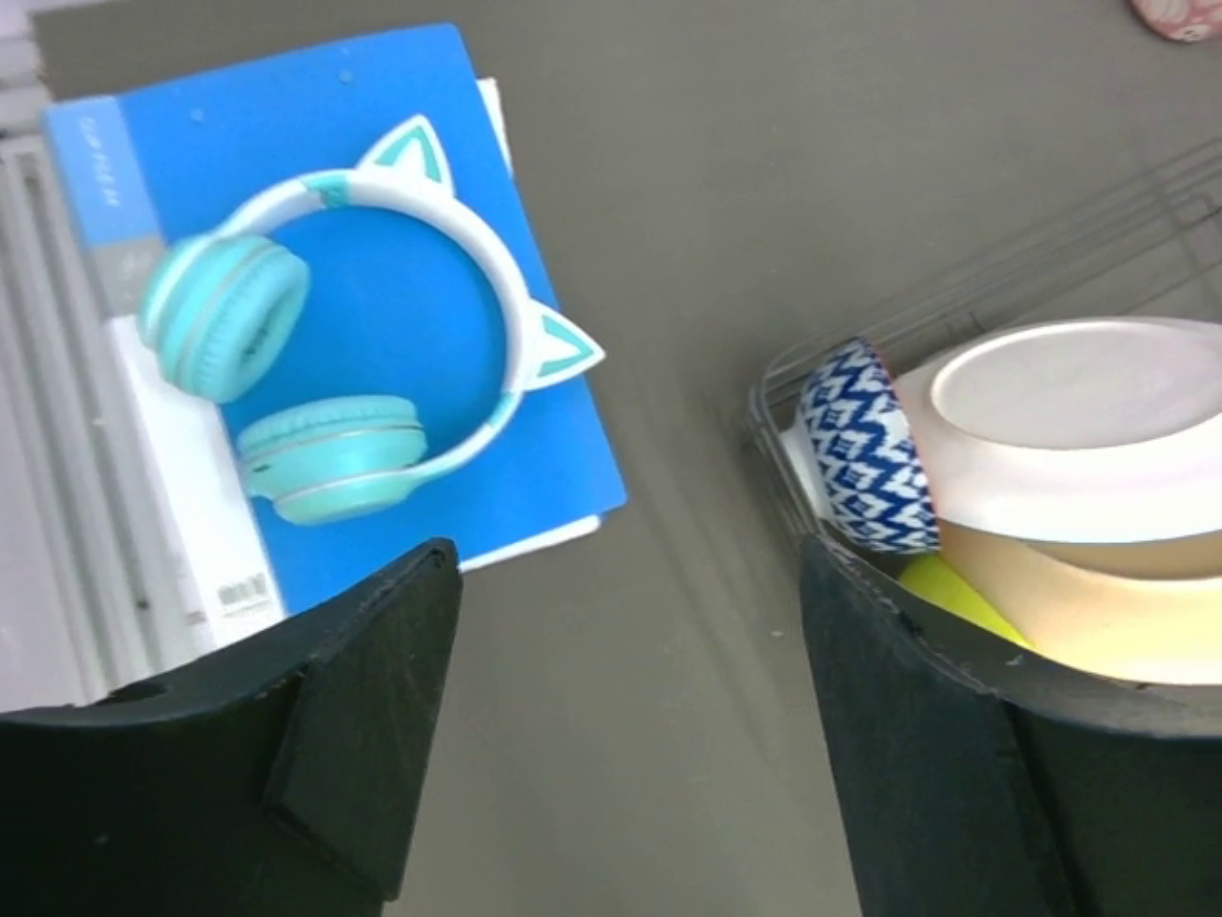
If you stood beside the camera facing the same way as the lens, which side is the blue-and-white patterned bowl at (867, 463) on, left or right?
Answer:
right
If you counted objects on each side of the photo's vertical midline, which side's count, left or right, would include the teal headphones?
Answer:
left
